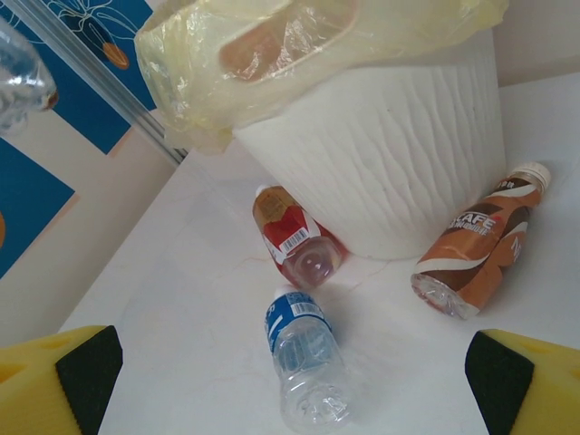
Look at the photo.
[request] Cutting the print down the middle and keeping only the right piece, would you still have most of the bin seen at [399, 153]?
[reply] yes
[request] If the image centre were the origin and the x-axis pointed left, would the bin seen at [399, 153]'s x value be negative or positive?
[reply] negative
